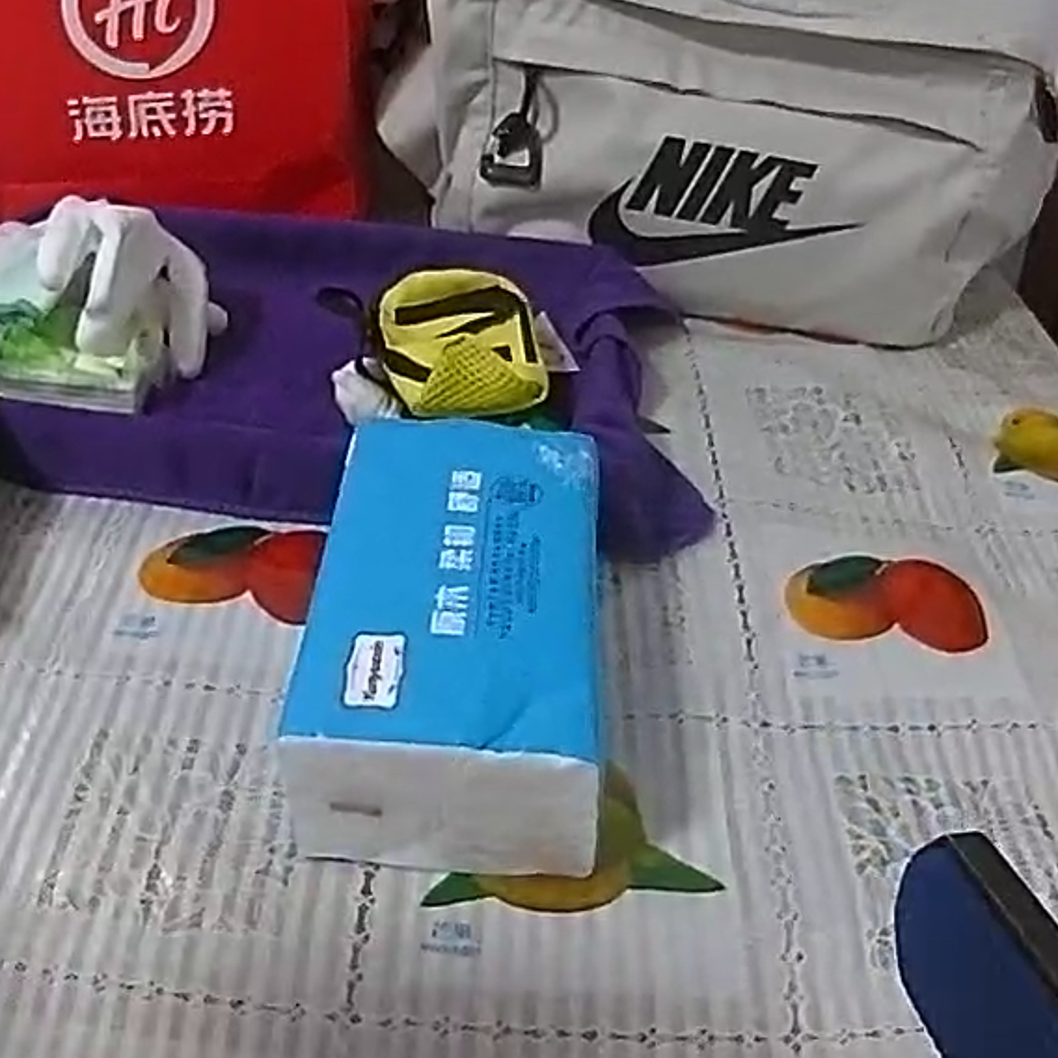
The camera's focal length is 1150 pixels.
in the image, relative to the blue tissue pack, is the grey Nike bag @ <796, 159> left or right?
Options: right | left
Answer:
right
In comparison to the blue tissue pack, how is the grey Nike bag @ <796, 159> placed relative to the camera: farther or closer?
Options: closer | farther
Answer:
farther
In the camera view, which way is the purple towel @ <248, 436> from the blue tissue pack: left or right?
Options: left | right
Answer:
left
Would the blue tissue pack turn out too wide for fingers spreading to 3.7 cm?
Options: No | Yes
Answer:
Yes
Direction in the image for moving the purple towel @ <248, 436> to the blue tissue pack? Answer up or down.
Options: down | up
Answer:
down
Should the blue tissue pack go down or up in the frame in order to reach the grey Nike bag @ <796, 159>?
Options: down | up
Answer:
up
The blue tissue pack is fixed. To meet it, should the purple towel @ <248, 436> go farther from the camera or closer to the camera? Reply with one of those two words.
Options: farther | closer
Answer:
closer
